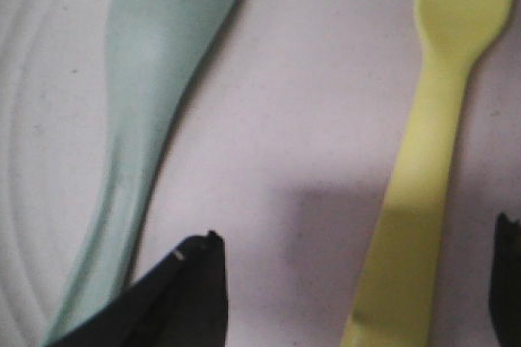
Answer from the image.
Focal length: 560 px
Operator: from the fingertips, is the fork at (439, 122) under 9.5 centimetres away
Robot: Yep.
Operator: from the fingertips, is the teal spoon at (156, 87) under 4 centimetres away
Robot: Nope.
